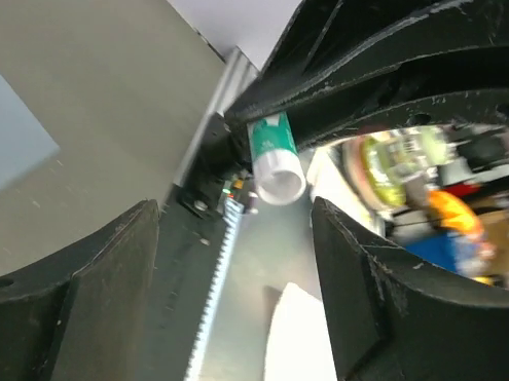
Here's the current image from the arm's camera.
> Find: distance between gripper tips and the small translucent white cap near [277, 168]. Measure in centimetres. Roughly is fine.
Estimated at 2 centimetres.
